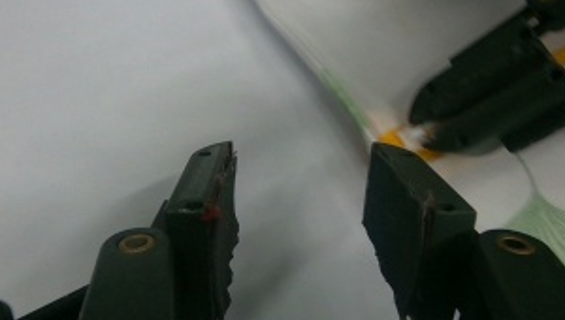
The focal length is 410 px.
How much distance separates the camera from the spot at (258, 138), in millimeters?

Roughly 145 millimeters.

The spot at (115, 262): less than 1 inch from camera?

No

